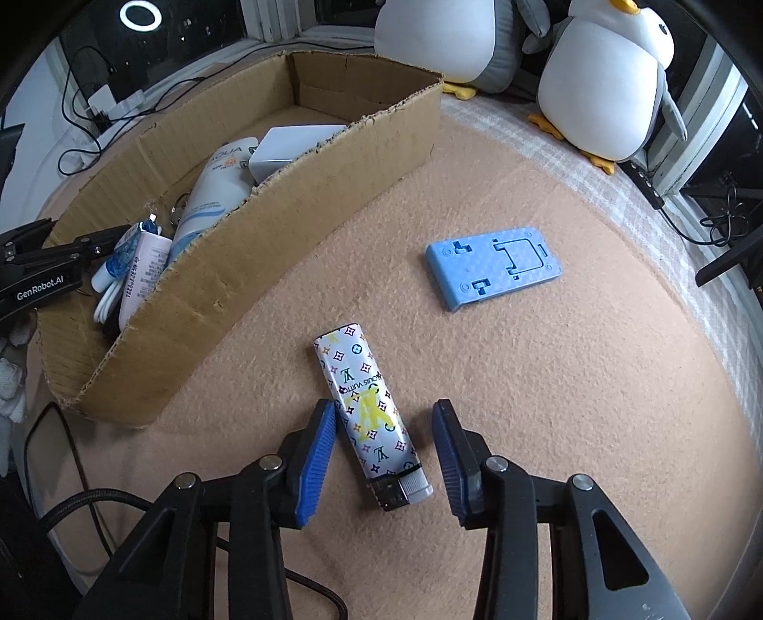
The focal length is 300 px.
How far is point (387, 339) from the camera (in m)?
0.136
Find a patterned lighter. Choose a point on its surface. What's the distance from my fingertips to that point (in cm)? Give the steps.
Where the fingertips would meet: at (385, 412), depth: about 12.9 cm
Patterned lighter: at (380, 440), depth: about 11.2 cm
Ahead = object depth - fingertip depth = 11.2 - 12.9 = -1.7 cm
Right of the fingertips: about -0.2 cm
Down from the fingertips: about 0.7 cm
Total distance = sqrt(ahead^2 + right^2 + down^2) = sqrt((-1.7)^2 + (-0.2)^2 + 0.7^2) = 1.8 cm
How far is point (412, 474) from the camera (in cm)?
10.7
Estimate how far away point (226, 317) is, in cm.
12.3
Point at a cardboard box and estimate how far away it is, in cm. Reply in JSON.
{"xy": [223, 263], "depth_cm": 9.6}
